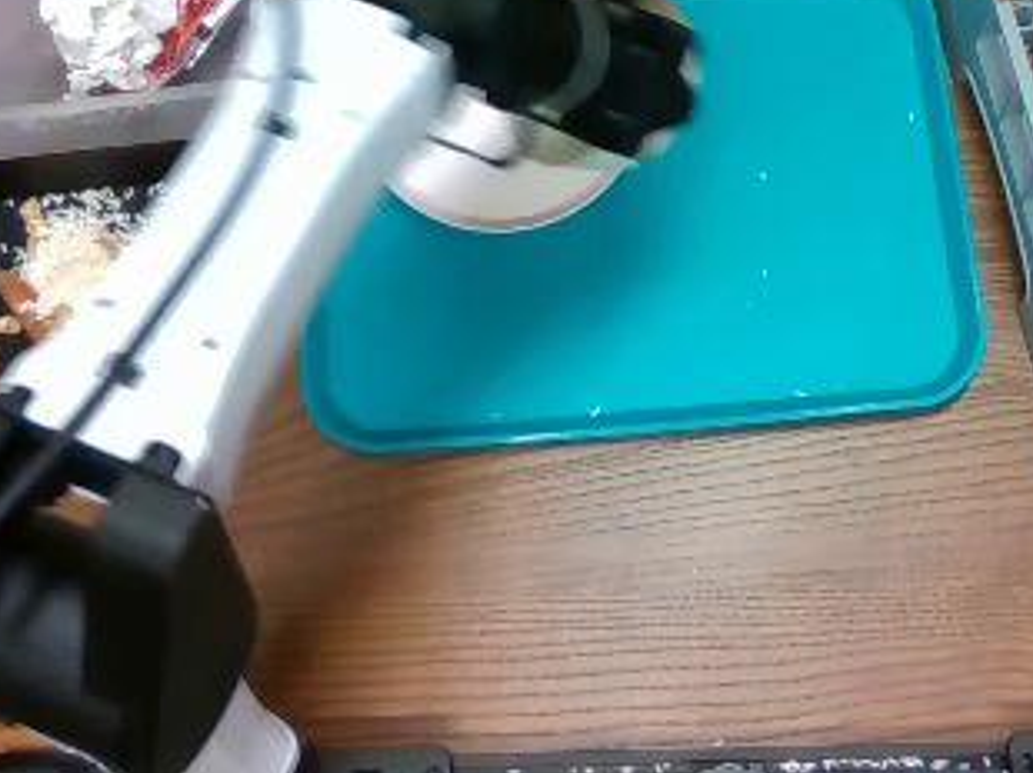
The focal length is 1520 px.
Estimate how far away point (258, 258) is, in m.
0.466
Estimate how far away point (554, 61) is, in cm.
65.7
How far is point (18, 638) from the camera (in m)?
0.453
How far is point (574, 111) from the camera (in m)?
0.694
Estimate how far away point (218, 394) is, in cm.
44.6
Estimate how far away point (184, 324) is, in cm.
45.0
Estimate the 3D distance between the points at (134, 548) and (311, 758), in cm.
34.4
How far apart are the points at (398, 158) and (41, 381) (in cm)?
14.8
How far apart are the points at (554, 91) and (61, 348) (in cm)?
27.8
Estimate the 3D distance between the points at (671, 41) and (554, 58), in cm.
5.5
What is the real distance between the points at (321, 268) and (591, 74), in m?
0.204
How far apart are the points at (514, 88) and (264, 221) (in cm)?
20.2
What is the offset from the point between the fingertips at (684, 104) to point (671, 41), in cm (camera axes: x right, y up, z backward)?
-0.9, 2.3, 10.8
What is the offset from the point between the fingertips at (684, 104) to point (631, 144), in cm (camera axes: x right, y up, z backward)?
-2.7, -2.3, 10.6
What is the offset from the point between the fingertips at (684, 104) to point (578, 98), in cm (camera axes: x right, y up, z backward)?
-5.1, -0.2, 10.1
